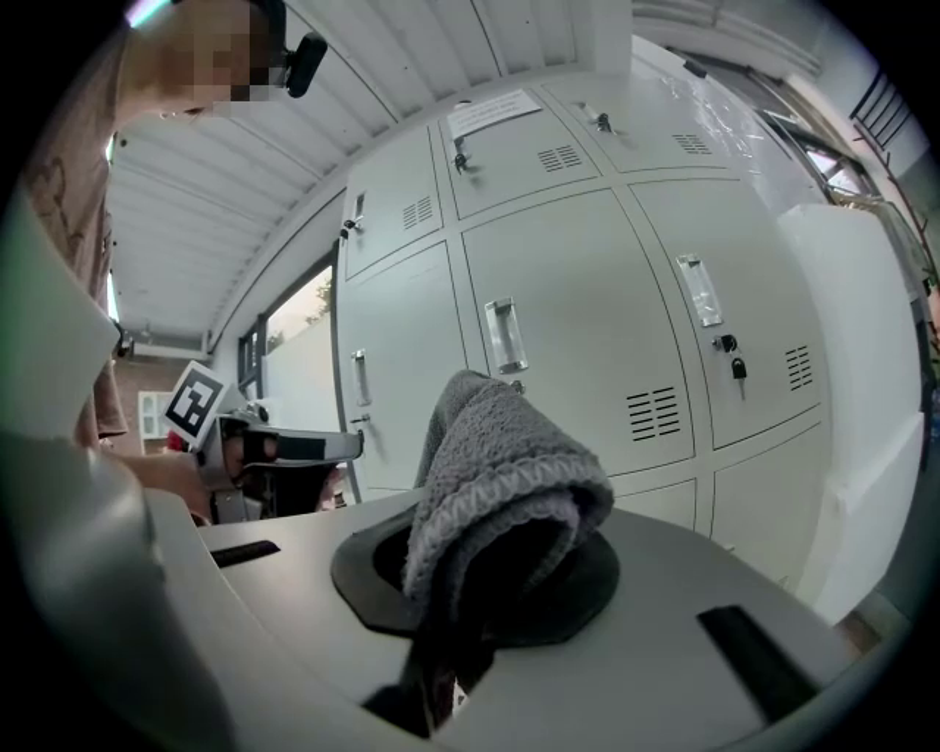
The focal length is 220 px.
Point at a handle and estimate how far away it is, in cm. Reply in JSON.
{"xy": [501, 312], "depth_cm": 31.5}
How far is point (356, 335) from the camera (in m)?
0.420
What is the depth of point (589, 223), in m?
0.273
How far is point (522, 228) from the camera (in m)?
0.310
